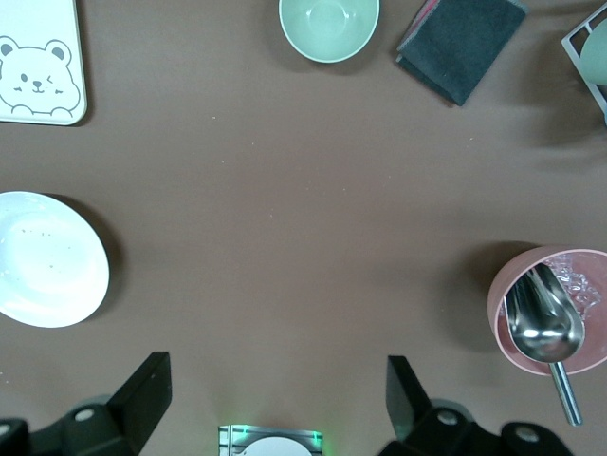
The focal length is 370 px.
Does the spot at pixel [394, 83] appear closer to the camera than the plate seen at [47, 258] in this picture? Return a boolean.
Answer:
true
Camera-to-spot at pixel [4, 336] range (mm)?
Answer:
643 millimetres
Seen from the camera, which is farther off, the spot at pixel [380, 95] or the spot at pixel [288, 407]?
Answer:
the spot at pixel [288, 407]
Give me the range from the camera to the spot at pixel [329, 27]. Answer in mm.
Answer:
486 millimetres
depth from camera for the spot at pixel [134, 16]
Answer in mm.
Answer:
492 millimetres
